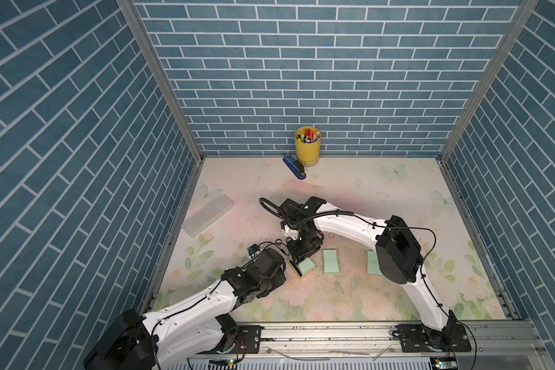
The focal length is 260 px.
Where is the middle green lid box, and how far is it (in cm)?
(330, 258), 89.2 cm
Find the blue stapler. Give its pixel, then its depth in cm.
(297, 168), 113.2 cm
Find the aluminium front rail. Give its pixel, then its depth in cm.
(290, 355), 73.2 cm
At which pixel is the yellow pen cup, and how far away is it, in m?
(307, 139), 1.137 m
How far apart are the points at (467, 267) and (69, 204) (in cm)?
118.1
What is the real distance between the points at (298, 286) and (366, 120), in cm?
72.4
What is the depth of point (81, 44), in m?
0.630
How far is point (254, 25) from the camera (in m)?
0.825
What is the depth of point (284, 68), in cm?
93.5
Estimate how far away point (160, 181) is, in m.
0.964
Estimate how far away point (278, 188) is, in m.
1.115
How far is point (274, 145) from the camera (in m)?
1.239
